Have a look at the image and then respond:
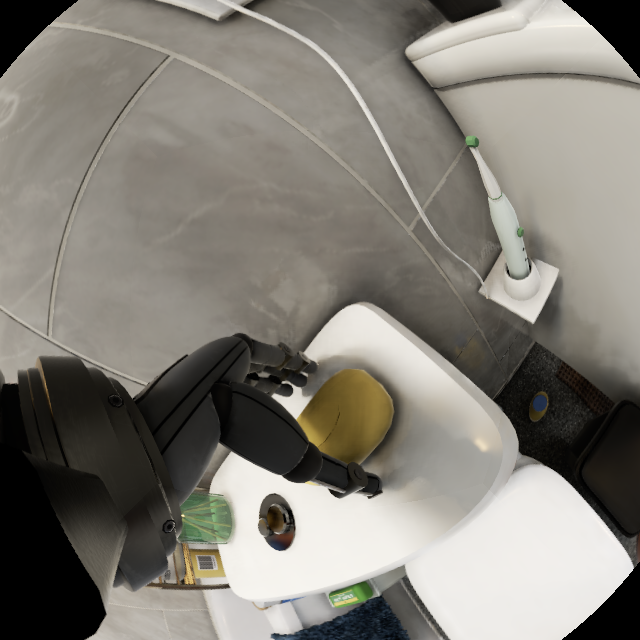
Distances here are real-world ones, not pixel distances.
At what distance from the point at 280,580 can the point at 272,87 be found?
38.2 centimetres

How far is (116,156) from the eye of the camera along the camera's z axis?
0.311 ft

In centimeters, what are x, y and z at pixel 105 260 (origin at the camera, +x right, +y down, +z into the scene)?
(-15.8, -4.4, 12.4)

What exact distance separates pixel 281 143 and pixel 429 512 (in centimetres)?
24.1

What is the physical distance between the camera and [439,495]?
86 millimetres

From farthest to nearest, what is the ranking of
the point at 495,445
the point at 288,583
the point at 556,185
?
the point at 556,185
the point at 288,583
the point at 495,445

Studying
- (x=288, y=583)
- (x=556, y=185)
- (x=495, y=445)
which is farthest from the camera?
(x=556, y=185)

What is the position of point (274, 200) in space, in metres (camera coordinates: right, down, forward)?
(-0.033, -0.086, 0.158)

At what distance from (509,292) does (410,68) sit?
29.1 cm

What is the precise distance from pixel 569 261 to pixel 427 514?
1.149ft

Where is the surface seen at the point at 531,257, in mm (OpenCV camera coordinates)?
(302, -89, 243)

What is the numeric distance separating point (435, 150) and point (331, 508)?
315 millimetres

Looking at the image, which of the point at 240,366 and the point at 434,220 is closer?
the point at 240,366

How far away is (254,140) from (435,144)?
173 millimetres

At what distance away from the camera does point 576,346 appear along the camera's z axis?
1.039ft

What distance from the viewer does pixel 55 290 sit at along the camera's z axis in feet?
0.362

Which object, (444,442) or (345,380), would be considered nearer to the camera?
(444,442)

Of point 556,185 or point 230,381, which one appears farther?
point 556,185

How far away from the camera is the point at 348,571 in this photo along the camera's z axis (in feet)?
0.298

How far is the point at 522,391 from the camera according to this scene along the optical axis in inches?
23.15

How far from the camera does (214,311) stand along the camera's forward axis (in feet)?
0.589

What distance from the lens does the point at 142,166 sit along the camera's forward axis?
0.108m

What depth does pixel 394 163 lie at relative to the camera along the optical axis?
0.136 m
